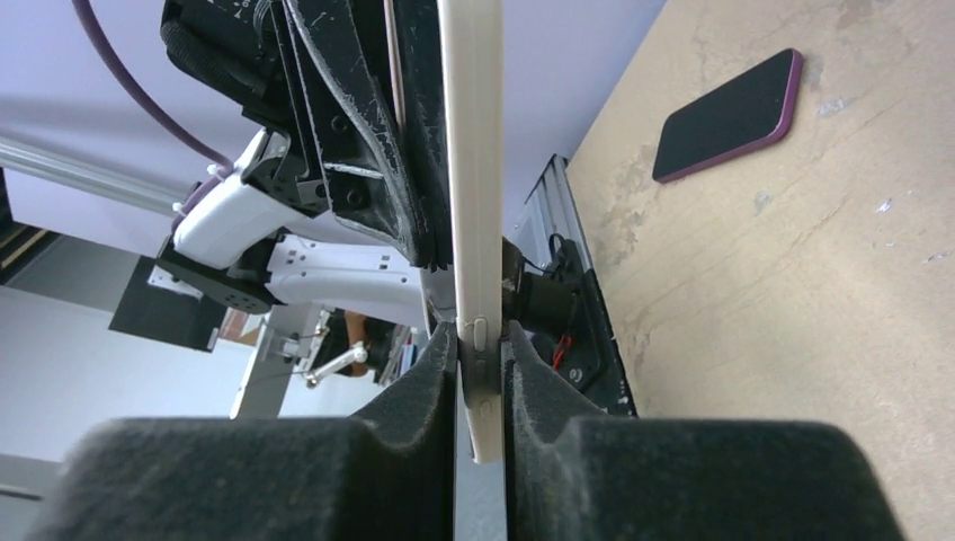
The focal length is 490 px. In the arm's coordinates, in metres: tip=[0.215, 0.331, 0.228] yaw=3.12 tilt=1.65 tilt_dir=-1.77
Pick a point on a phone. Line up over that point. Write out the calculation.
Phone: at (738, 118)
Spot straight below the gripper: (945, 469)
Gap right in the image ≈ 0.042 m (measured in the arm's xy plane; from this camera angle, the point appears left of the landing spot)
Gap up in the image ≈ 0.259 m
Image right, in the arm's axes = (cos(yaw), sin(yaw)) = (cos(3.12), sin(3.12)) = (-1.000, 0.022)
Image up, in the arm's axes = (-sin(yaw), cos(yaw)) = (-0.022, -1.000)
Move = gap right * image right + gap up * image up = 0.042 * (-1.000, 0.022) + 0.259 * (-0.022, -1.000) = (-0.048, -0.258) m
Target = tip + move = (0.215, 0.331) + (-0.048, -0.258) = (0.167, 0.073) m
Length of the move = sqrt((-0.048)^2 + (-0.258)^2) = 0.262 m
Lined up already (within 0.02 m)? 0.262 >= 0.02, so no
